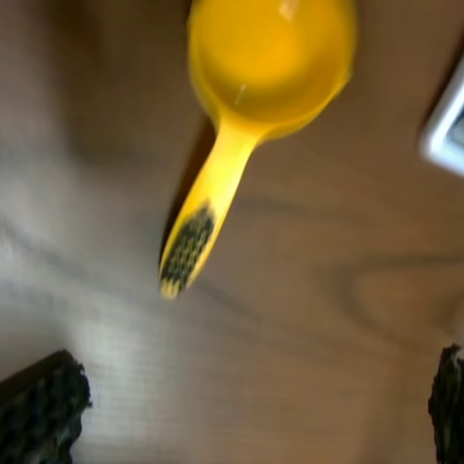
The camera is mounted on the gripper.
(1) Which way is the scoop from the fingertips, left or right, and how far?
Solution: right: 0.5 cm
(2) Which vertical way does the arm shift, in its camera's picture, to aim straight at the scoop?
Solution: up
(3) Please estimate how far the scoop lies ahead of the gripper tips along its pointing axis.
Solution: 12.9 cm
